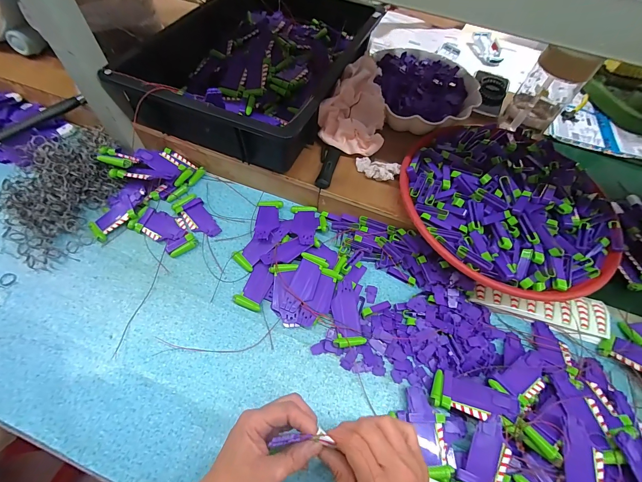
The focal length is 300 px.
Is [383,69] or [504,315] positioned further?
[383,69]

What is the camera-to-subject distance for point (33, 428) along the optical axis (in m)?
0.336

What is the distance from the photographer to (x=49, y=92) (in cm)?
55.9

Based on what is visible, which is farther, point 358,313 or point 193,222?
point 193,222

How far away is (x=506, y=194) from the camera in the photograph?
16.63 inches

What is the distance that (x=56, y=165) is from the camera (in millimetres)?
439

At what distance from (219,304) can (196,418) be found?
0.456ft

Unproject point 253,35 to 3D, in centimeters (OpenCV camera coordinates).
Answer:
(-13.1, -39.7, 57.2)

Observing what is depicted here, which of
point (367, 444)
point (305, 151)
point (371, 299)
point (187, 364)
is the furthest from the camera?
point (305, 151)

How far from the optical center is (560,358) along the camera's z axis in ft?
1.294

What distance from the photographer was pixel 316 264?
43.6cm

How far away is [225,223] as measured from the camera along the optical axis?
0.486m

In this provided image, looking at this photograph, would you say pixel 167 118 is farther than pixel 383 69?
No

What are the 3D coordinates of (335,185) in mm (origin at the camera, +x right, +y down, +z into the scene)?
(24, -89, 478)

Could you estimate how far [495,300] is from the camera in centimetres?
43.5

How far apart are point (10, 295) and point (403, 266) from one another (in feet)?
1.847

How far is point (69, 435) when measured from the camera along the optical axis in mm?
334

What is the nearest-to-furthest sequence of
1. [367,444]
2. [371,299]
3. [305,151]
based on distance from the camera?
[367,444], [371,299], [305,151]

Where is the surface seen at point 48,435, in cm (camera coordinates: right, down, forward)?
(-30.7, 22.0, 33.4)

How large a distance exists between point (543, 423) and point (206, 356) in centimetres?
40.6

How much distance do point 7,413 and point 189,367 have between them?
0.659ft

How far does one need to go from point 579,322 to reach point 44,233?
0.789 metres

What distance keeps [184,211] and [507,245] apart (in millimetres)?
481
